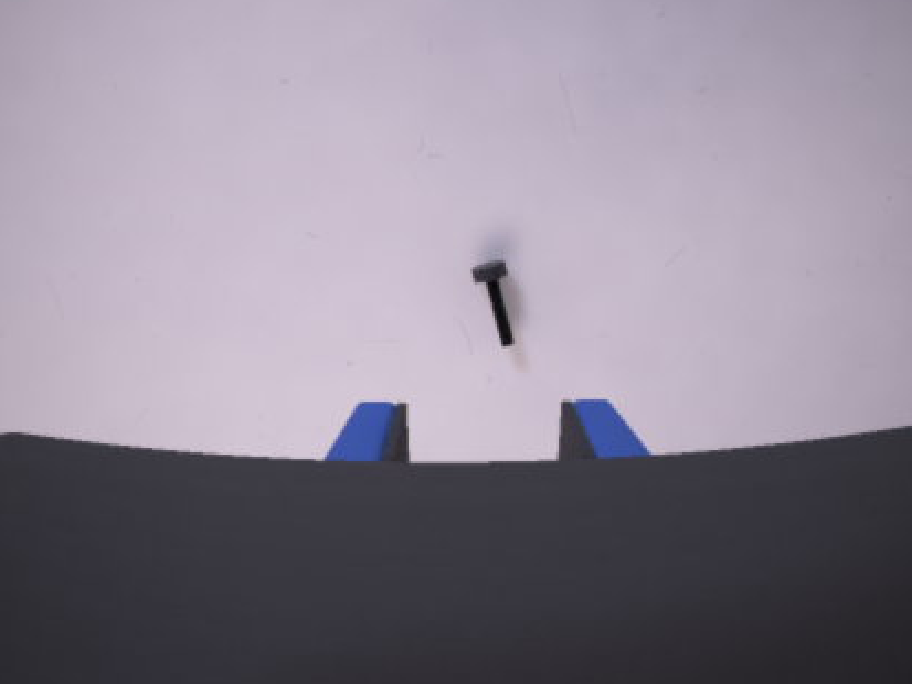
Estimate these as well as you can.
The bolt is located 59mm from the end effector's fingertips.
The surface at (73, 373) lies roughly 164mm from the fingertips.
